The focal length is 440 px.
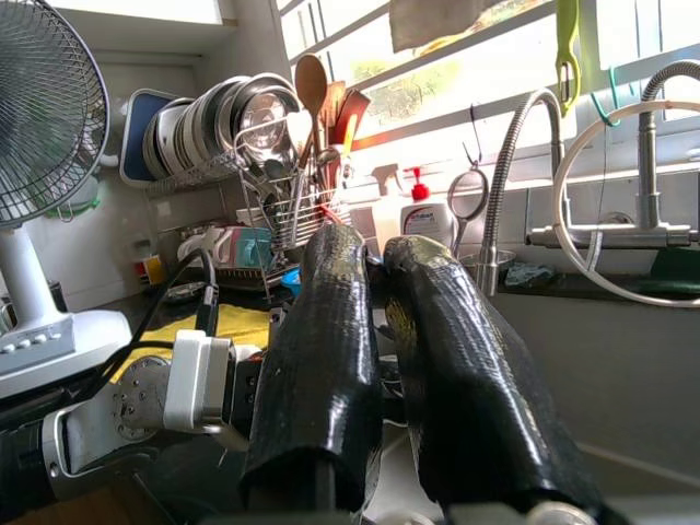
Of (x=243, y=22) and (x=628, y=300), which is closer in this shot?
(x=628, y=300)

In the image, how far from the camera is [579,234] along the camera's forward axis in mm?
509

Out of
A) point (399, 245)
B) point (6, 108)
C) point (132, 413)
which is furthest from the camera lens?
point (6, 108)

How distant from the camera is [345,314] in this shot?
65mm

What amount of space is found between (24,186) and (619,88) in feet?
2.466

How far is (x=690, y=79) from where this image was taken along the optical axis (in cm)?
45.2

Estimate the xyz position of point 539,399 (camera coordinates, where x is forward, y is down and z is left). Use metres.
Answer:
(0.062, 0.020, -0.027)

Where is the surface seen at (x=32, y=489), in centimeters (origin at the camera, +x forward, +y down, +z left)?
(26.6, 14.1, 19.3)

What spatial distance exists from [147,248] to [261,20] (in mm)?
589

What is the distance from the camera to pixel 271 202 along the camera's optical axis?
72.0 cm

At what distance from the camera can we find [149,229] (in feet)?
3.502

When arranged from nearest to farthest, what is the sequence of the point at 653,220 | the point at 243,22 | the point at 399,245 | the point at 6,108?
the point at 399,245 < the point at 653,220 < the point at 6,108 < the point at 243,22

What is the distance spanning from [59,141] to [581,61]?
680 mm

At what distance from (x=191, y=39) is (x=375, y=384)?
104.9 cm

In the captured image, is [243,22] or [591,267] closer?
[591,267]

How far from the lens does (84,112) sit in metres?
0.587

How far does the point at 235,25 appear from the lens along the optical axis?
2.956 feet

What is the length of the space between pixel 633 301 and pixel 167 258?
96.0 cm

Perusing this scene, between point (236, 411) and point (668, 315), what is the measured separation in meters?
0.451

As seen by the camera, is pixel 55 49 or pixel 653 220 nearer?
pixel 653 220

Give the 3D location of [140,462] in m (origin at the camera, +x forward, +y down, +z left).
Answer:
(0.276, 0.130, 0.133)

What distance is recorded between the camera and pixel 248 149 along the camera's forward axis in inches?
29.29

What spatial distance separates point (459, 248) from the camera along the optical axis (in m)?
0.642
